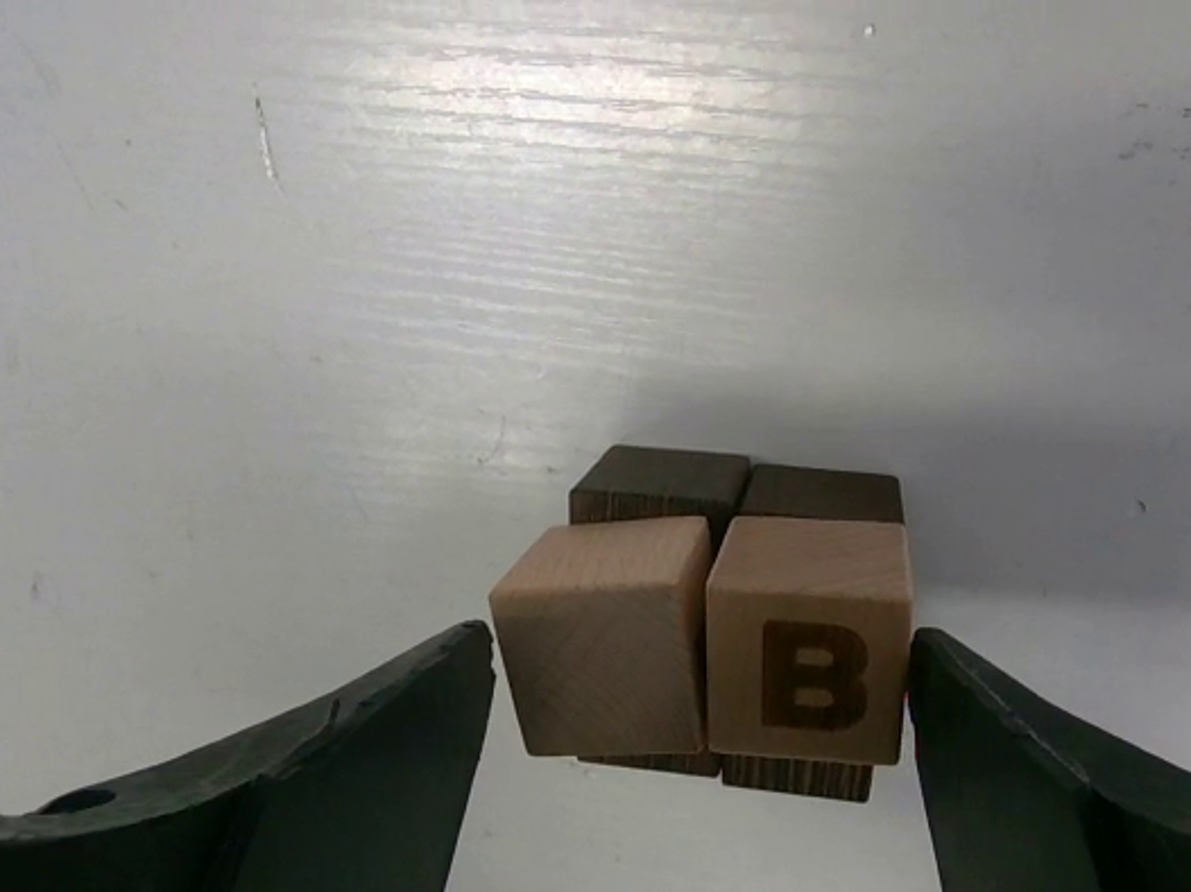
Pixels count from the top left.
Based on the image, is the light tan wooden cube at (601, 637) more than 6 cm across?
Answer: no
what's the camera-frame offset from the wood block tower at (707, 594) to the light tan wooden cube at (601, 637) (left/right, up/down, forward/back)? Answer in centimeters.
Answer: 1.6 cm to the left, then 0.7 cm down, then 0.4 cm forward
